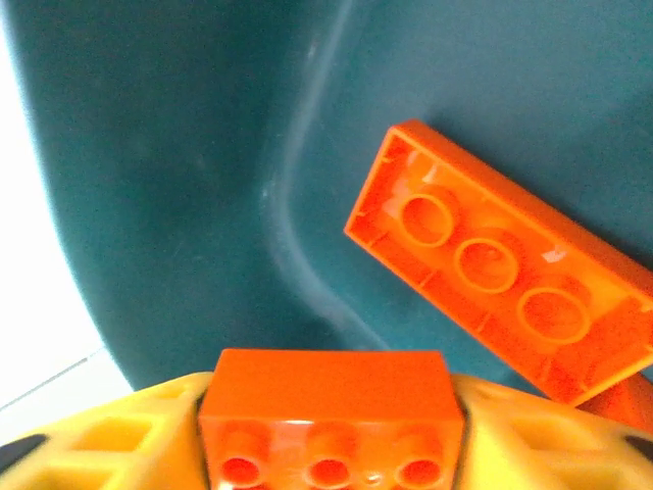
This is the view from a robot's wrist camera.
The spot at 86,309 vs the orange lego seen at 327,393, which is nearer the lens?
That's the orange lego seen at 327,393.

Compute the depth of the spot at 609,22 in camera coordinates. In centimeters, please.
Depth: 6 centimeters.

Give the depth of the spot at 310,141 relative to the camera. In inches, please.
That's 4 inches.

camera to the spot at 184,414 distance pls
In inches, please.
Around 3 inches.

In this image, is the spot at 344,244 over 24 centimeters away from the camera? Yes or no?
No.

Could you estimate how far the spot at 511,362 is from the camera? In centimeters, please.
Around 9 centimeters.

